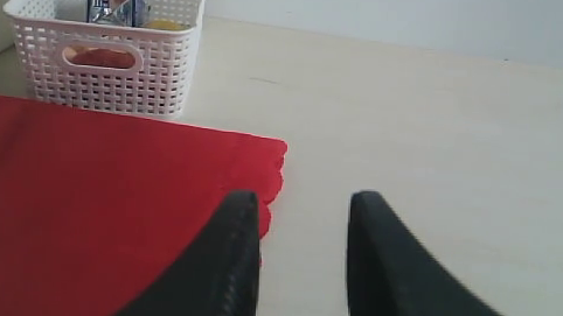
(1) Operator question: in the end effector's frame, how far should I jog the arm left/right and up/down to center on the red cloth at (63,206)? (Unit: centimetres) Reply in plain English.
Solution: In the gripper's frame, pointing the fingers straight at the red cloth at (63,206) calls for a shift of 15.4 centimetres to the left and 14.1 centimetres down.
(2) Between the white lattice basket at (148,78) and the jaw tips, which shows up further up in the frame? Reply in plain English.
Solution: The white lattice basket at (148,78) is further up in the frame.
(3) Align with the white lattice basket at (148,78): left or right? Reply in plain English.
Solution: Relative to the gripper, the white lattice basket at (148,78) is on the left.
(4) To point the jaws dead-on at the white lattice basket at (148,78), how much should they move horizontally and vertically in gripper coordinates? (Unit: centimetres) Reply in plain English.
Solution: In the tool frame, pointing the fingers straight at the white lattice basket at (148,78) calls for a shift of 12.2 centimetres to the left and 9.5 centimetres down.
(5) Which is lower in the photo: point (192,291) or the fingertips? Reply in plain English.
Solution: In the photo, point (192,291) appears lower than the fingertips.
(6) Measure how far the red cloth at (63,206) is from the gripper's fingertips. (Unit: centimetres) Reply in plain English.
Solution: Measured at the fingertips, my distance to the red cloth at (63,206) is 30.7 centimetres.
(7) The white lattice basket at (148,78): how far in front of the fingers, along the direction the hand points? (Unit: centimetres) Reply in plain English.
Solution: Only counting the approach direction, the white lattice basket at (148,78) is forward of the fingertip plane by 34.0 centimetres.
